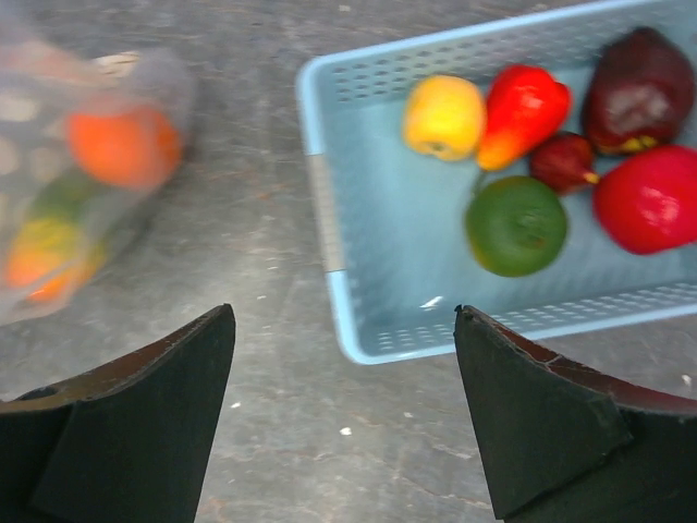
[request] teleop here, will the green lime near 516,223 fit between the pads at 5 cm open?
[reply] no
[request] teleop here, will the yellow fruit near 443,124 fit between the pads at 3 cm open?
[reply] no
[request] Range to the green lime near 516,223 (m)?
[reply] 0.303 m
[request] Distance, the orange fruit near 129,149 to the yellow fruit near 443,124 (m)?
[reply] 0.236 m
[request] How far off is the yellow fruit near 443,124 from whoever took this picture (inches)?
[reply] 12.0 in
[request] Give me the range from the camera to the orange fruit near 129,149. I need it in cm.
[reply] 32.0 cm
